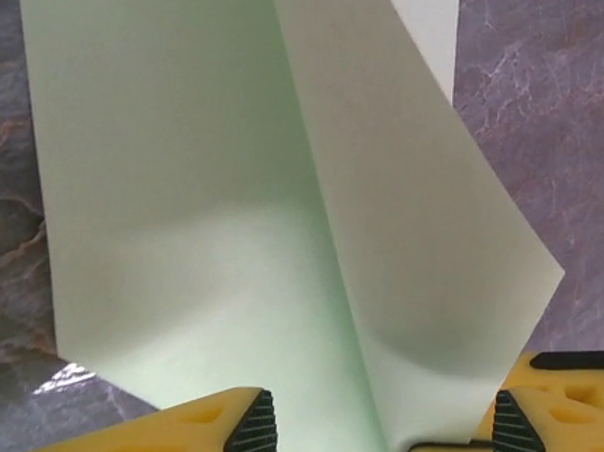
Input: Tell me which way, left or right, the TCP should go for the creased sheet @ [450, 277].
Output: Right.
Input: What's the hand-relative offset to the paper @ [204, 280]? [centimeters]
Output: Left by 3.6 centimetres, then up by 1.0 centimetres, then forward by 2.4 centimetres.
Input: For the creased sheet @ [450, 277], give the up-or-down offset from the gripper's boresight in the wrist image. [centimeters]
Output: Up by 1.8 centimetres.
